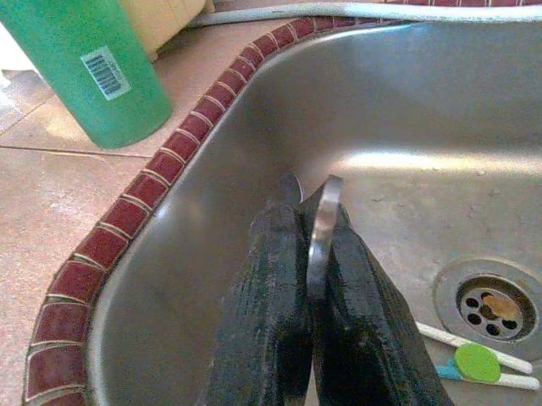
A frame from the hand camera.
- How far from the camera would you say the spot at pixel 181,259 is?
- The depth of the spot at pixel 181,259 is 19.9 centimeters.
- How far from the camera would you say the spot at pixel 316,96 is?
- The depth of the spot at pixel 316,96 is 30.7 centimeters.
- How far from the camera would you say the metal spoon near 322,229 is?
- The depth of the metal spoon near 322,229 is 7.2 centimeters.
